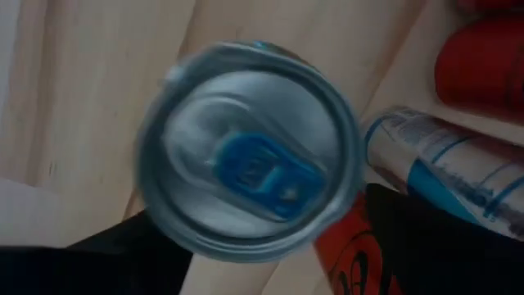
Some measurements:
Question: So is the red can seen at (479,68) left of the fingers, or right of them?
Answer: right

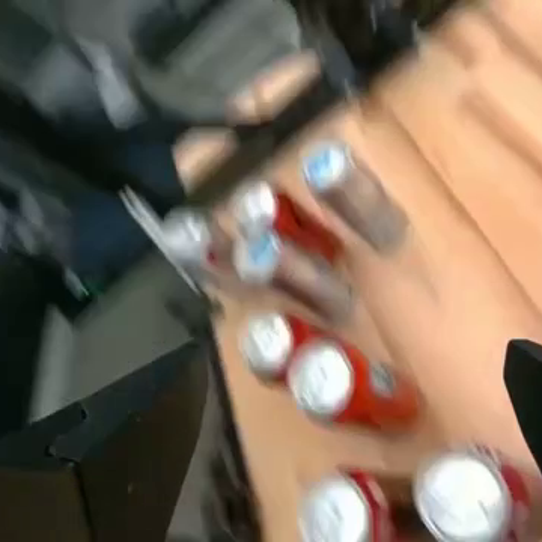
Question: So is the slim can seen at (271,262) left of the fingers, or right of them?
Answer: left

